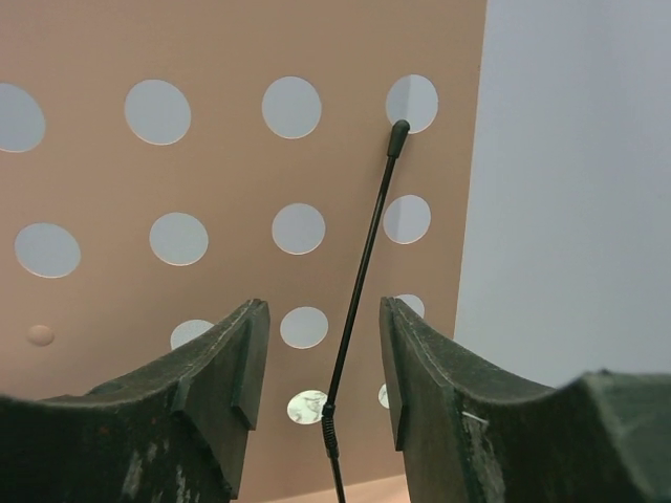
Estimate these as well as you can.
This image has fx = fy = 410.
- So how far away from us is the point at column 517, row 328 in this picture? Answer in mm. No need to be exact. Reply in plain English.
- Roughly 303 millimeters from the viewpoint.
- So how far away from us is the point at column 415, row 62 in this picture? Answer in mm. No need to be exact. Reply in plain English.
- Roughly 142 millimeters from the viewpoint.
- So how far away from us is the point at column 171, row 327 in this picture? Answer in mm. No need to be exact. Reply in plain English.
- Roughly 157 millimeters from the viewpoint.
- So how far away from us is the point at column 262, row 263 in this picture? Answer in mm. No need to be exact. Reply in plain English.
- Roughly 155 millimeters from the viewpoint.
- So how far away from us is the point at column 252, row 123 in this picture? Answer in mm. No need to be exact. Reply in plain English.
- Roughly 137 millimeters from the viewpoint.
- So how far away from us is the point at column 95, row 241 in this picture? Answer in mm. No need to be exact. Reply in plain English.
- Roughly 140 millimeters from the viewpoint.
